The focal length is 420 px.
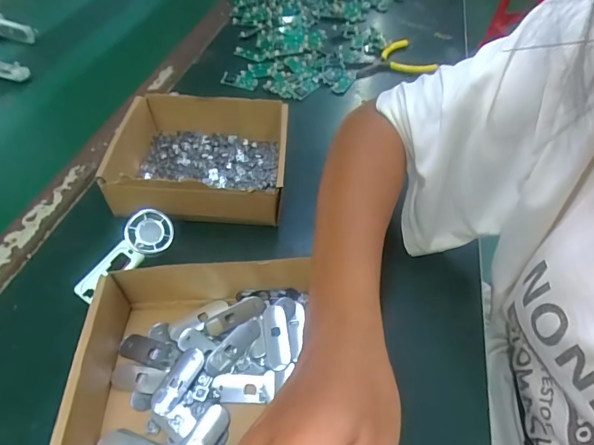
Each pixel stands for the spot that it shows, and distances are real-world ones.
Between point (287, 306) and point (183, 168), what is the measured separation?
20.5 cm

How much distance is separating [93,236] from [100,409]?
0.17 m

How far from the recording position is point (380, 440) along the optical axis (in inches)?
7.02

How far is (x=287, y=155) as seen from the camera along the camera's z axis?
46.8 cm

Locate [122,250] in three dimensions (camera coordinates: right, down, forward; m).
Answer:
(-0.146, 0.024, 0.355)

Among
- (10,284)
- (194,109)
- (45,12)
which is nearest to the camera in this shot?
(10,284)

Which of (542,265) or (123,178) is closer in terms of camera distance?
(542,265)

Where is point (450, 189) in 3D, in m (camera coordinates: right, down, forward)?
(0.121, -0.026, 0.331)

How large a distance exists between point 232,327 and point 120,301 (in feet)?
0.28

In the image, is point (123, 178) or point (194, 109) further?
point (194, 109)

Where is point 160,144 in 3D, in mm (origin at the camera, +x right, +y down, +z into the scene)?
(-154, -88, 476)

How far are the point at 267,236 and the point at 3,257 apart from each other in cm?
23.5

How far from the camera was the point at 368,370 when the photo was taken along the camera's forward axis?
20.5 cm

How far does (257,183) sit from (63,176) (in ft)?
0.67

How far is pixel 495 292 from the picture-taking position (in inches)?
14.73

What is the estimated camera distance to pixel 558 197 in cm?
26.9

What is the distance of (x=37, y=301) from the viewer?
0.35m

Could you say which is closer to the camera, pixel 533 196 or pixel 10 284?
pixel 533 196

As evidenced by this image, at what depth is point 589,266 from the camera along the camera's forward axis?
0.786 ft

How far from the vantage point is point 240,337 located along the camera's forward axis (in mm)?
323

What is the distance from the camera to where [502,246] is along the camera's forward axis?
1.102 ft

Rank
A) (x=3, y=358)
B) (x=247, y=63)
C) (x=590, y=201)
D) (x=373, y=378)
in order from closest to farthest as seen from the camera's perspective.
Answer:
(x=373, y=378), (x=590, y=201), (x=3, y=358), (x=247, y=63)

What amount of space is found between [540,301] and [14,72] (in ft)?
2.22
